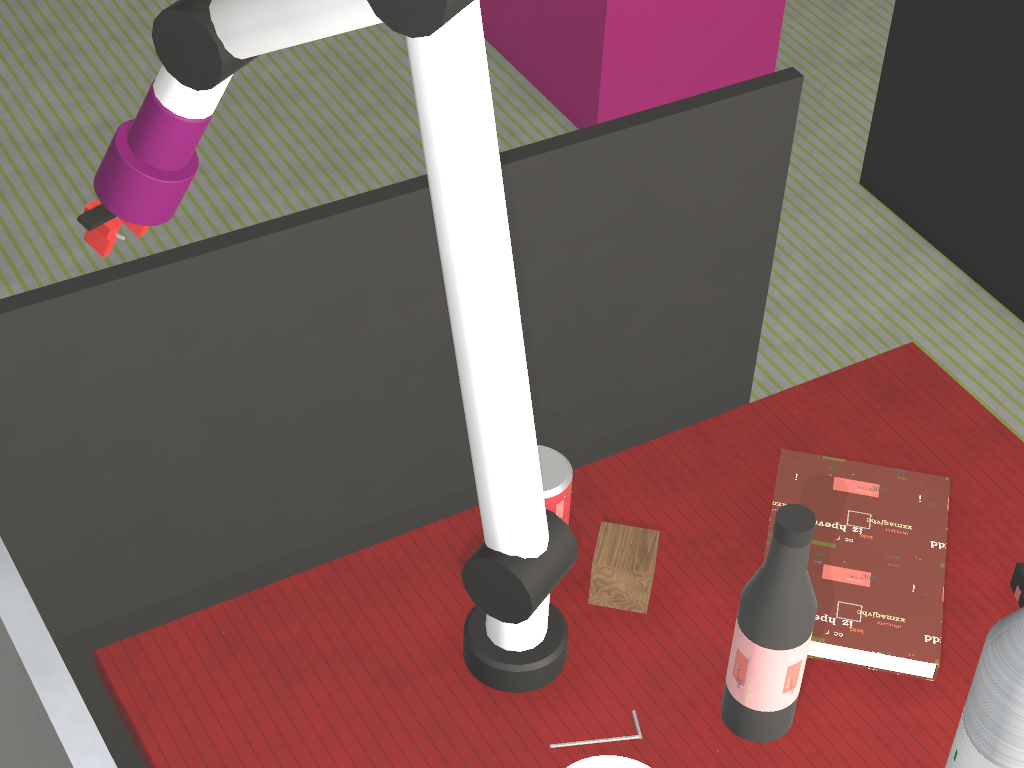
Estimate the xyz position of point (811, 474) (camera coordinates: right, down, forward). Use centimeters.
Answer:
(27.8, 8.4, 173.6)

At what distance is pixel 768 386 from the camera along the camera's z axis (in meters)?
3.09

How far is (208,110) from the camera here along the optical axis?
57.04 inches

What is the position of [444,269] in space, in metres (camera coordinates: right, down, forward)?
(-0.048, -0.082, 1.333)

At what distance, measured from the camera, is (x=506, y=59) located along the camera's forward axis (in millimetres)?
3815

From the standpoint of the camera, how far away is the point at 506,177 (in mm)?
1835

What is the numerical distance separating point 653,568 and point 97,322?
0.54 meters

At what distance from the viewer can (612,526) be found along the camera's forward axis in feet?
5.36

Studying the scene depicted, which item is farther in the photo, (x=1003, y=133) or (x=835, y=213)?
(x=835, y=213)

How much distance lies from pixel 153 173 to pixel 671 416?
0.89 m

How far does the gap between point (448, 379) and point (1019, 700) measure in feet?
2.74

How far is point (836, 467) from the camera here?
68.70 inches

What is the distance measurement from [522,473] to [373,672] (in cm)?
25.3

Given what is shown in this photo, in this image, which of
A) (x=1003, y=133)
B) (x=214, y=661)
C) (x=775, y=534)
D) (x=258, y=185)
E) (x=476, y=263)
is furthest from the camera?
(x=258, y=185)

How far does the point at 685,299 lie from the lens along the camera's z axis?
2090 mm

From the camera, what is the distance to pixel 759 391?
3084mm

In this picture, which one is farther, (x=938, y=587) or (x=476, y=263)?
(x=938, y=587)
